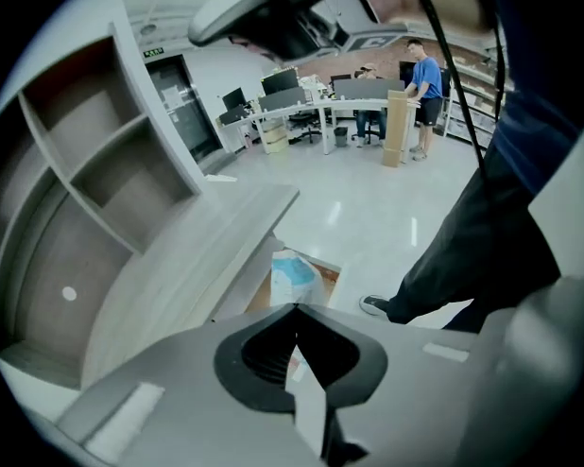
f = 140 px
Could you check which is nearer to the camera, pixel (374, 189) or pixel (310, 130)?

Between pixel (374, 189) and pixel (310, 130), the one that comes first in depth is pixel (374, 189).

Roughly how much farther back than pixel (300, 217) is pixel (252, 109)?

The offset in depth of pixel (252, 109) relative to pixel (300, 217) is 0.75 metres.

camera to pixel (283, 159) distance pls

The photo places pixel (283, 159) at a depth of 2.22 metres.

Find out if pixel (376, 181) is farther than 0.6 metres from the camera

Yep.

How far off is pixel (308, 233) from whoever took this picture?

Along the camera's viewing axis, pixel (308, 233) is 1.12 metres out.

